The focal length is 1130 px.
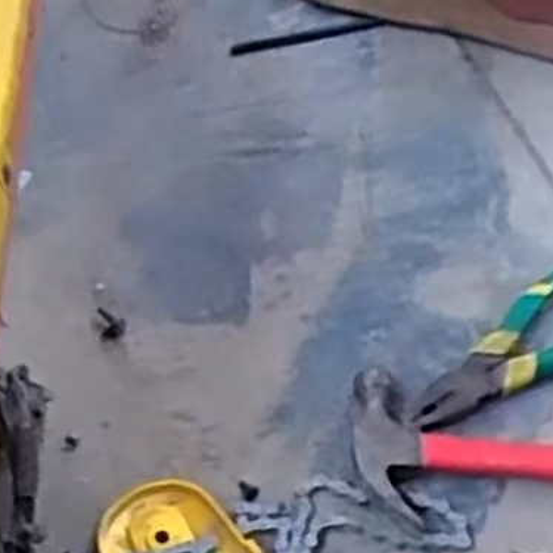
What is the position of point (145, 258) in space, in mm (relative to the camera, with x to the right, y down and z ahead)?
(-88, -12, 758)

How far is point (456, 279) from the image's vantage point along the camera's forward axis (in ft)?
2.488

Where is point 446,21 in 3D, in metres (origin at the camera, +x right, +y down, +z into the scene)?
(0.121, -0.183, 0.838)

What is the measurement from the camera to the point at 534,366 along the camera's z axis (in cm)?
71.2

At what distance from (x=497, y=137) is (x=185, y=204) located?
0.226m

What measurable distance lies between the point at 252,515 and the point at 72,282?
0.656 ft

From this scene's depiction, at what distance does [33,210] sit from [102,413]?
15.6cm

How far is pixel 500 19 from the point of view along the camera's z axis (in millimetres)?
825

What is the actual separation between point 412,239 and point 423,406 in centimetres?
12.9

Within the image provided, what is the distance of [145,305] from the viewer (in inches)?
29.10

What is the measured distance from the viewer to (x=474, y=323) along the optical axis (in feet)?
2.436

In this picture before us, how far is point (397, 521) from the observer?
2.162ft

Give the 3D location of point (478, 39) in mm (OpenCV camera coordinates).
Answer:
(145, -171, 845)

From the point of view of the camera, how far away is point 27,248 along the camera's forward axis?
749 millimetres

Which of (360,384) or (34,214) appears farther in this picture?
(34,214)

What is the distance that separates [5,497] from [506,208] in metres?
0.387

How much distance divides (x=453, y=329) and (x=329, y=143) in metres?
0.164

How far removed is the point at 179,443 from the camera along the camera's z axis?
69.1 centimetres

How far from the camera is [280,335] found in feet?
2.405
